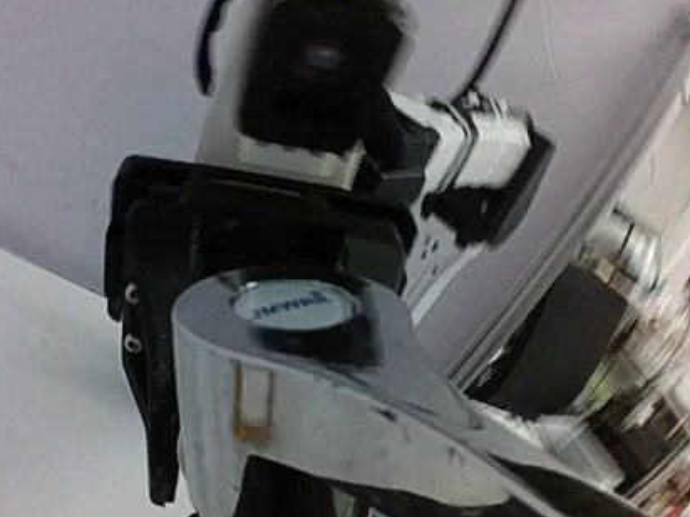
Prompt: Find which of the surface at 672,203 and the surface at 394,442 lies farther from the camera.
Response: The surface at 672,203.

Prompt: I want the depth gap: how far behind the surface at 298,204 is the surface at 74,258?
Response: 55.2 centimeters.

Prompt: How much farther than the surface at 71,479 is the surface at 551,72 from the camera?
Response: 22.1 centimeters.

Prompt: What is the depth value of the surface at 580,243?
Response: 80.3 centimeters.

